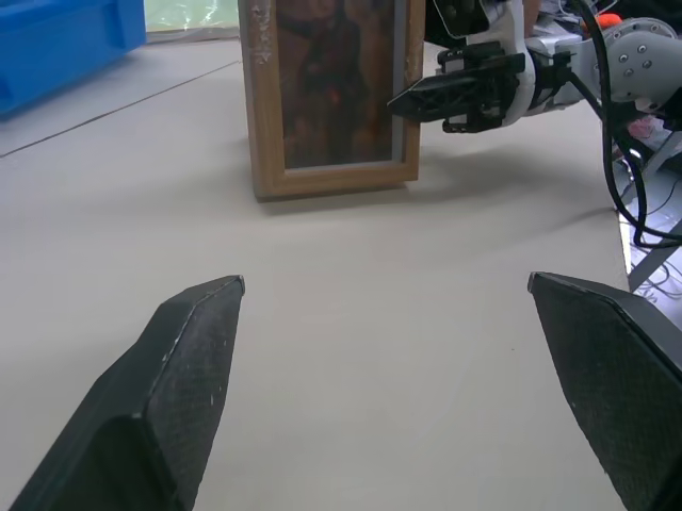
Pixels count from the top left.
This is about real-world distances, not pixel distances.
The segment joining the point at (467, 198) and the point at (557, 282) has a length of 24.1 centimeters.
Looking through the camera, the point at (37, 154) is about 30.2 centimeters away.
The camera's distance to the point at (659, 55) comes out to 28.6 centimeters.
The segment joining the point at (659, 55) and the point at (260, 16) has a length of 27.0 centimeters.
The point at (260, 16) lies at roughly 23.9 centimeters from the camera.
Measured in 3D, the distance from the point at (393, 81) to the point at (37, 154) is 26.1 centimeters.
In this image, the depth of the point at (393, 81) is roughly 28.1 centimeters.
